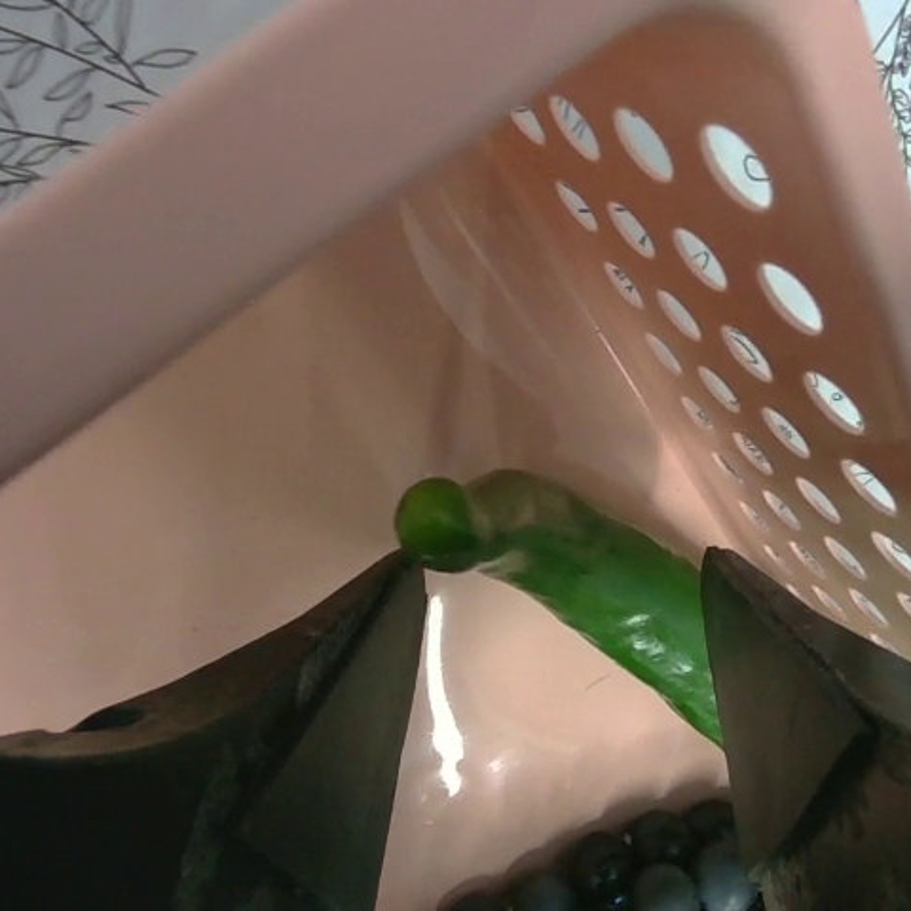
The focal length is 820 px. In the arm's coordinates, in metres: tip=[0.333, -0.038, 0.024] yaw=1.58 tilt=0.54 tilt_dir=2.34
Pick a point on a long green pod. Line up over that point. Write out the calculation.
Long green pod: at (505, 526)
Going straight down, the gripper lands at: (561, 565)
Gap right in the picture: about -0.011 m
Gap up in the picture: about 0.011 m
Picture right, in the arm's axes = (cos(yaw), sin(yaw)) = (cos(1.58), sin(1.58)) = (-0.009, 1.000)
Picture up, in the arm's axes = (-sin(yaw), cos(yaw)) = (-1.000, -0.009)
Move = gap right * picture right + gap up * picture up = -0.011 * (-0.009, 1.000) + 0.011 * (-1.000, -0.009) = (-0.011, -0.011) m
Goal = tip + move = (0.333, -0.038) + (-0.011, -0.011) = (0.322, -0.049) m
Length of the move = sqrt((-0.011)^2 + (-0.011)^2) = 0.016 m
Already lined up (within 0.02 m)? 0.016 < 0.02, so yes
